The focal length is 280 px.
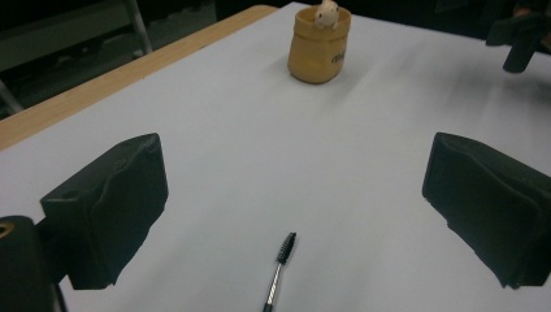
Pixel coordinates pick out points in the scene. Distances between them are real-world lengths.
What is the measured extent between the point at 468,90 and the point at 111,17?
1865mm

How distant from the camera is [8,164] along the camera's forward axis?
0.287 metres

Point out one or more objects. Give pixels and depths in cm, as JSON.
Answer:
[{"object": "tan pot", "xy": [317, 44], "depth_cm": 35.4}, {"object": "wand", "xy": [278, 269], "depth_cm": 20.7}]

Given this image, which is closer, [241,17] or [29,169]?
[29,169]

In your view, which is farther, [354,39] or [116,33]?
[116,33]

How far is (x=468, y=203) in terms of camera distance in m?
0.075

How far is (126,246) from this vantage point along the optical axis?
2.67 inches

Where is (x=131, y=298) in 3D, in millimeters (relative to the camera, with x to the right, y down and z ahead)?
(-100, 99, 195)

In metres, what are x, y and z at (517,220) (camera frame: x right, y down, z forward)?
(0.055, 0.014, 0.063)

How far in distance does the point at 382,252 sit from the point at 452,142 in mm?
160

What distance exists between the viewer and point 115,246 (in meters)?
0.064

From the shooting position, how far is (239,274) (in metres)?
0.207

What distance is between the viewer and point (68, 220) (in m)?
0.055

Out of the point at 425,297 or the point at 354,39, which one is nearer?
the point at 425,297

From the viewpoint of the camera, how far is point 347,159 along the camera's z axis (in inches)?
11.40

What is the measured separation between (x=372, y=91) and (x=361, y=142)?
0.107m

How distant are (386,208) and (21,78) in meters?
2.128

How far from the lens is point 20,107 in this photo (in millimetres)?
1311
